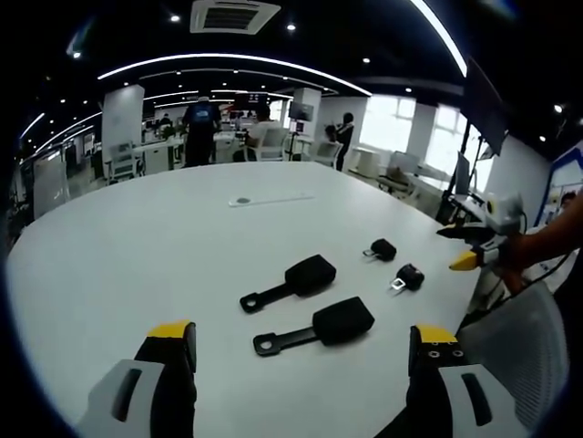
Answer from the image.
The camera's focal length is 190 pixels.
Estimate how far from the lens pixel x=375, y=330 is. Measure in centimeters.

24.2 cm

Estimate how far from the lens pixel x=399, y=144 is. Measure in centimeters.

419.4 cm

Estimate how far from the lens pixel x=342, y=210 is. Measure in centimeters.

60.5 cm

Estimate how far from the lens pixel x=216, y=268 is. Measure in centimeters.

30.8 cm

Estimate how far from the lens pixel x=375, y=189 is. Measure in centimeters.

93.1 cm

